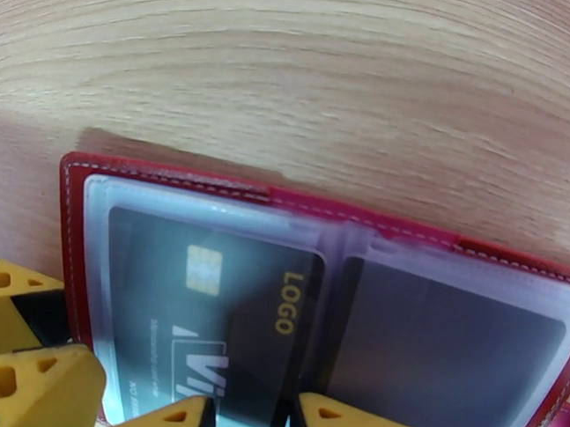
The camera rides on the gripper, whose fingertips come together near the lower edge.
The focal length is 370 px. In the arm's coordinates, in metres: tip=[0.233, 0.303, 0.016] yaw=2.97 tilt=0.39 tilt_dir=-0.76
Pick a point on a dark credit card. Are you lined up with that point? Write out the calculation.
Dark credit card: at (235, 320)
Going straight down, the gripper lands at: (260, 401)
Gap right in the image ≈ -0.007 m
Gap up in the image ≈ 0.026 m
Image right, in the arm's axes = (cos(yaw), sin(yaw)) = (cos(2.97), sin(2.97)) = (-0.985, 0.171)
Image up, in the arm's axes = (-sin(yaw), cos(yaw)) = (-0.171, -0.985)
Move = gap right × image right + gap up × image up = -0.007 × (-0.985, 0.171) + 0.026 × (-0.171, -0.985) = (0.002, -0.027) m
New position = tip + move = (0.233, 0.303) + (0.002, -0.027) = (0.235, 0.276) m
Distance to move = √(0.002² + (-0.027)²) = 0.027 m
Lined up (within 0.02 m)? 0.027 ≥ 0.02, so no
